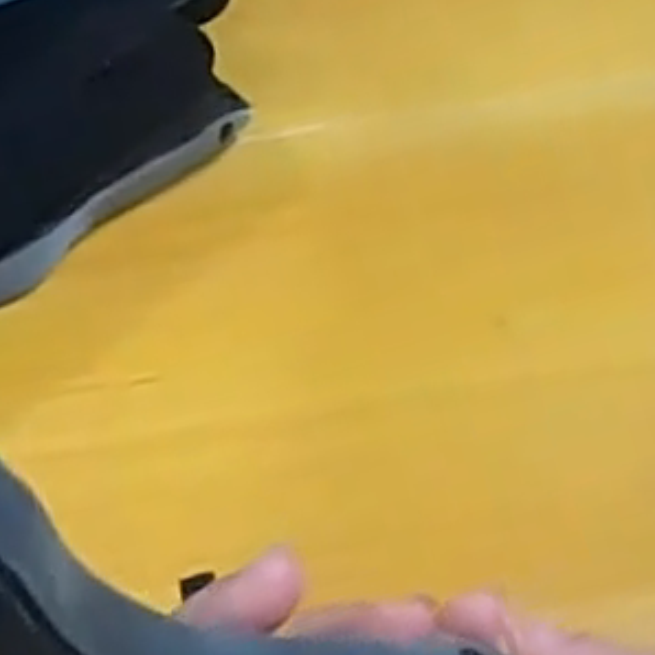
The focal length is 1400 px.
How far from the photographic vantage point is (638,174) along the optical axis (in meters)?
0.459

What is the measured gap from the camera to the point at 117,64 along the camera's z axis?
0.478 meters

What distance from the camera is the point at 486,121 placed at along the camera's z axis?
47.8 centimetres

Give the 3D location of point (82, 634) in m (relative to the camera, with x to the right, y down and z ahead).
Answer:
(-0.041, 0.050, 0.240)

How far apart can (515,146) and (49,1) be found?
0.554 feet

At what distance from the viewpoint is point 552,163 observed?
0.466m

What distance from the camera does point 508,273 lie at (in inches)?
17.69

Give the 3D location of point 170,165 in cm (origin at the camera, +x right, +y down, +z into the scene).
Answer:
(-5.3, -5.5, 47.4)

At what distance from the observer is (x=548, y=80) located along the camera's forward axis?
1.593 feet

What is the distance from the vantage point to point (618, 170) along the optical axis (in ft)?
1.511

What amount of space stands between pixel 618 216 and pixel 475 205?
0.153 ft

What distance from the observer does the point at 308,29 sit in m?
0.510

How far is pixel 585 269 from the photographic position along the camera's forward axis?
44.7 centimetres

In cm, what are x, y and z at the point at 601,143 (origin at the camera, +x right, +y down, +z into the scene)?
(9.2, -6.2, 46.8)
